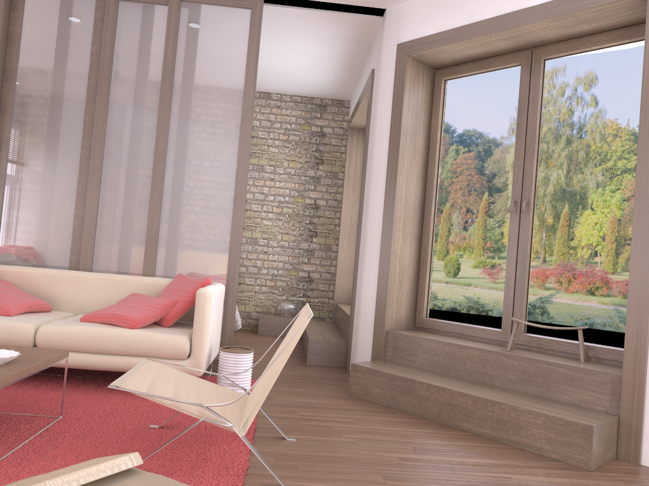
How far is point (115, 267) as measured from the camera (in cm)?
476

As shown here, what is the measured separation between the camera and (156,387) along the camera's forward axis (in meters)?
2.61

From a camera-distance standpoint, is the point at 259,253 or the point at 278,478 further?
the point at 259,253

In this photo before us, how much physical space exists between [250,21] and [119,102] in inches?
52.0

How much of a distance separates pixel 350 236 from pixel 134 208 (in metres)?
3.16

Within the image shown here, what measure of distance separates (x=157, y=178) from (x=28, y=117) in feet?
4.03

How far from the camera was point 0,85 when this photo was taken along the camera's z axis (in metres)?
4.74

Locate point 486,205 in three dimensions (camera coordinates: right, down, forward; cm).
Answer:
(128, -30, 445)

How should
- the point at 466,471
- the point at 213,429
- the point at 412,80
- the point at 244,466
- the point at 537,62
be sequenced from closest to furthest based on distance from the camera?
the point at 244,466 < the point at 466,471 < the point at 213,429 < the point at 537,62 < the point at 412,80

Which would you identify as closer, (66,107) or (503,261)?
(503,261)

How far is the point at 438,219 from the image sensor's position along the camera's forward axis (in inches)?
187

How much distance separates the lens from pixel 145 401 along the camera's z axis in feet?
11.6

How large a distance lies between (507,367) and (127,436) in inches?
96.3

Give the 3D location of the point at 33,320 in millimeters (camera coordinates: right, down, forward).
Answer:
(-1962, 524, 3796)

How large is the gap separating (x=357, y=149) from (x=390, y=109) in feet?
8.27

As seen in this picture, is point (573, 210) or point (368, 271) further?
point (368, 271)

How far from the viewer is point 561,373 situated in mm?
3552

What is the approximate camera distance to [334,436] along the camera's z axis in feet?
10.6

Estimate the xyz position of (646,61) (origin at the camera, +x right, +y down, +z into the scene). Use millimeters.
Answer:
(1903, -1078, 3325)

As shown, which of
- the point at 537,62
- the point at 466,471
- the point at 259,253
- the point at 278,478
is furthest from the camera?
the point at 259,253

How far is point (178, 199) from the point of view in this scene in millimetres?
4758

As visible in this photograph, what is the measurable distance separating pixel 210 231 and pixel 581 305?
292cm

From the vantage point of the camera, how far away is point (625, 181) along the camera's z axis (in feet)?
12.2
